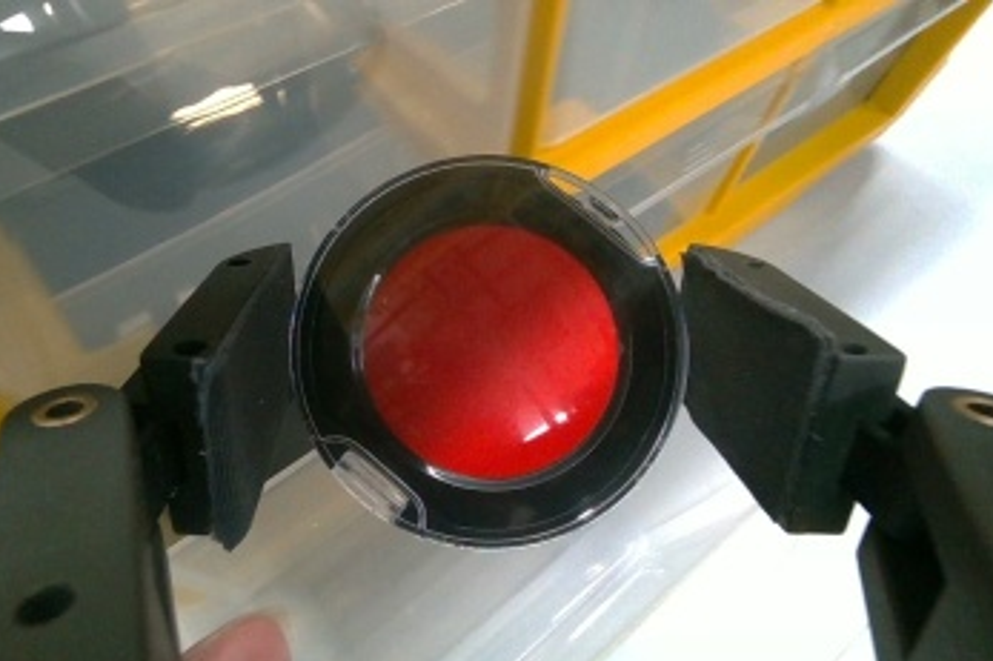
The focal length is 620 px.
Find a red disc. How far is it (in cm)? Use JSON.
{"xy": [490, 336], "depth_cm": 9.0}
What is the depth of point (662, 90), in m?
0.166
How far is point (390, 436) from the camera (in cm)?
8.6
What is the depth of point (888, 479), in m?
0.072
